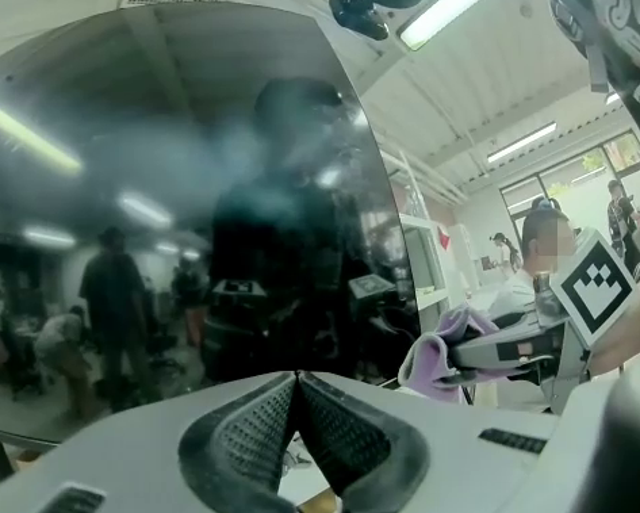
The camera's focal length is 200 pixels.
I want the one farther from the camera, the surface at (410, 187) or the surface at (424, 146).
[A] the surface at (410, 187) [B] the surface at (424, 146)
B
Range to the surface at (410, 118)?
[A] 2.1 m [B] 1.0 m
A
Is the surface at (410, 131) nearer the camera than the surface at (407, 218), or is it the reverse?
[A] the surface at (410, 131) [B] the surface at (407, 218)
B
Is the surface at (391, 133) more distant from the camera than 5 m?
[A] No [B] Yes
A
